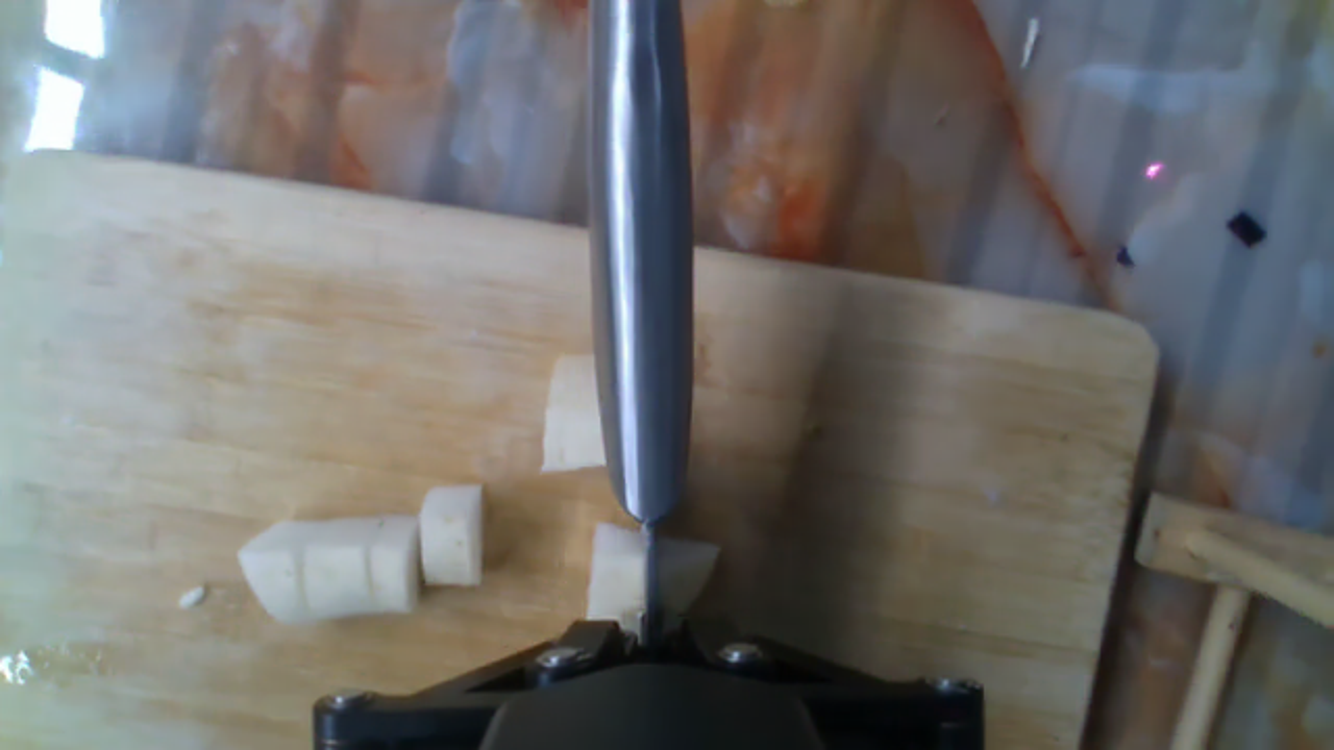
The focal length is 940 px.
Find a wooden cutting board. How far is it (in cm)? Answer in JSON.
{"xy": [284, 342], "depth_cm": 27.2}
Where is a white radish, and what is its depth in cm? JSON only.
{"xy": [330, 569], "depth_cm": 24.8}
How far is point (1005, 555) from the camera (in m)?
0.27
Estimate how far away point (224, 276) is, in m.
0.27
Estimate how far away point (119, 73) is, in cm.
28.3
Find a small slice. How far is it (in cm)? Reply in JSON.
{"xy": [451, 507], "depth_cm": 25.6}
